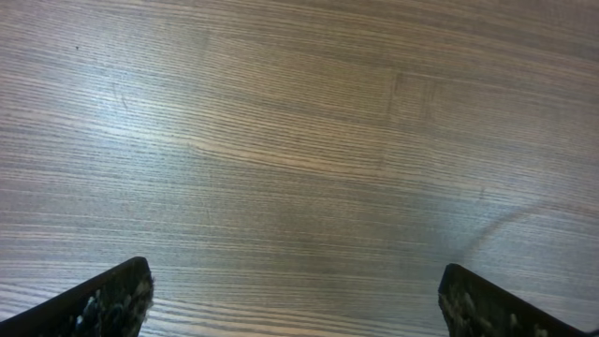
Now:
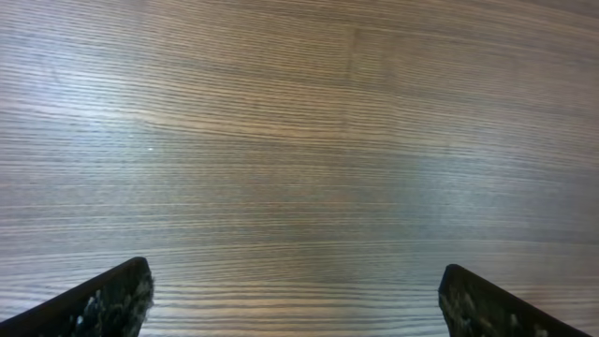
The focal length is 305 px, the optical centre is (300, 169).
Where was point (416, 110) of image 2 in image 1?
[452, 154]
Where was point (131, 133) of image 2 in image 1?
[183, 157]
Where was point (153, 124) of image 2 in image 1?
[203, 150]
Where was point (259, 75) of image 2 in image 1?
[304, 111]
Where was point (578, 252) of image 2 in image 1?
out of view
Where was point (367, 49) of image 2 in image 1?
[408, 92]
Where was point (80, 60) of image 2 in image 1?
[147, 89]
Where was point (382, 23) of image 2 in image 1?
[424, 69]
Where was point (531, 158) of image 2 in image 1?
[571, 210]
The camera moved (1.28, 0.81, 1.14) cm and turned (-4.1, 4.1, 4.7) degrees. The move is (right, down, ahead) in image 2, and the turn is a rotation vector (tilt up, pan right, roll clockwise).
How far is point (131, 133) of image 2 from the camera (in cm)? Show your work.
Same point in image 1: (183, 157)
Lens distortion: small
With the camera's turn undone = (183, 157) rotated by (4.1, -4.1, -4.7) degrees = (155, 145)
Disparity in x = 155 - 131 = 24 px
Pixels from centre = 155 - 300 = -145 px
Depth = (focal length × move right - pixels from centre × move ahead) / disparity = (305 × 1.28 - (-145) × 1.14) / 24 = (390.4 - (-165.3)) / 24 = 555.7 / 24 = 23.2 cm
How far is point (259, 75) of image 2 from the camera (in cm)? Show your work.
Same point in image 1: (304, 111)
Lens distortion: small
With the camera's turn undone = (304, 111) rotated by (4.1, -4.1, -4.7) degrees = (276, 89)
Disparity in x = 276 - 259 = 17 px
Pixels from centre = 276 - 300 = -24 px
Depth = (focal length × move right - pixels from centre × move ahead) / disparity = (305 × 1.28 - (-24) × 1.14) / 17 = (390.4 - (-27.36)) / 17 = 417.76 / 17 = 24.6 cm
